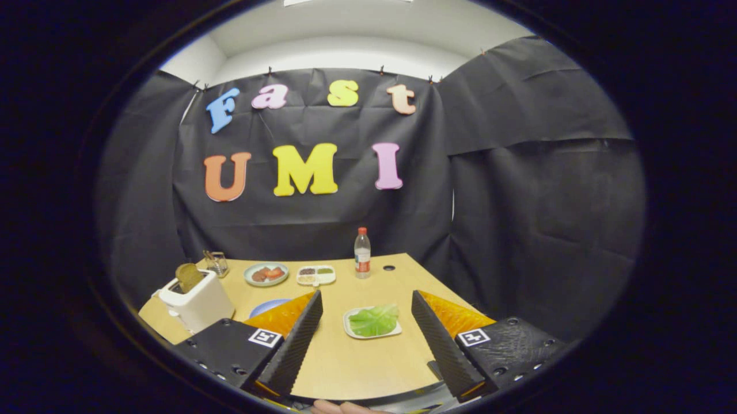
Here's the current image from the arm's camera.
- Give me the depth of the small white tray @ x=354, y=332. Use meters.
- Around 0.350 meters
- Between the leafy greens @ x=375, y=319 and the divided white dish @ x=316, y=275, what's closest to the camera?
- The leafy greens
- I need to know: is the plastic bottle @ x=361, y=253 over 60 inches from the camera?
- No
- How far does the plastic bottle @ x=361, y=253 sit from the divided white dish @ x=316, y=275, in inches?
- Around 8.4 inches
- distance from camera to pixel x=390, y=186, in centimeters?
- Around 102.7 centimeters
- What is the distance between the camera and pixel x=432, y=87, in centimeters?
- Around 99.2 centimeters
